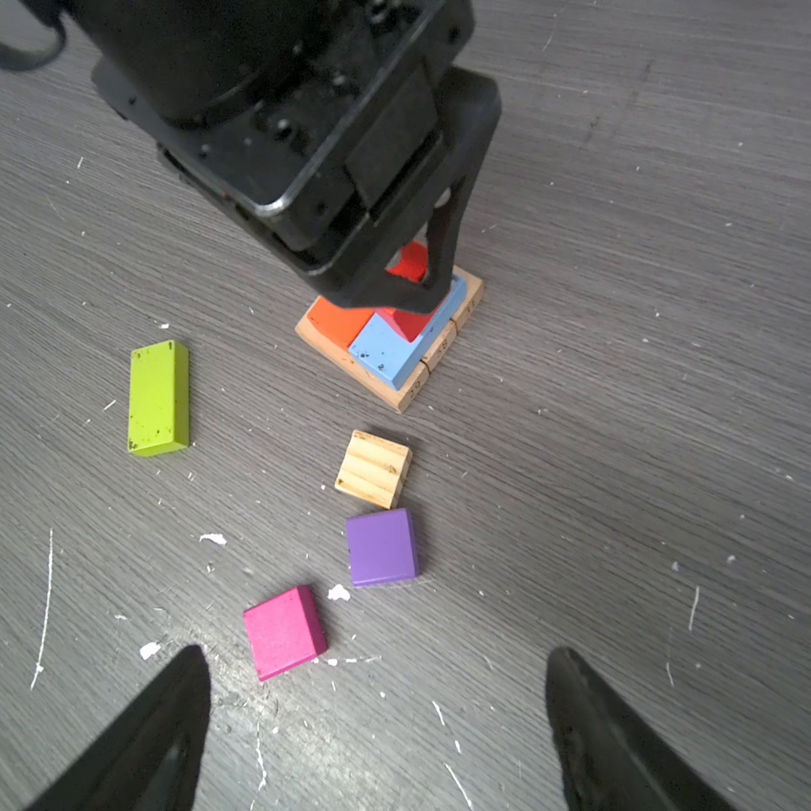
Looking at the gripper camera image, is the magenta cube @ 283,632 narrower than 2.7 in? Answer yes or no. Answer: Yes.
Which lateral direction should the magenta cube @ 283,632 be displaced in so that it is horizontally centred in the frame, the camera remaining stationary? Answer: Right.
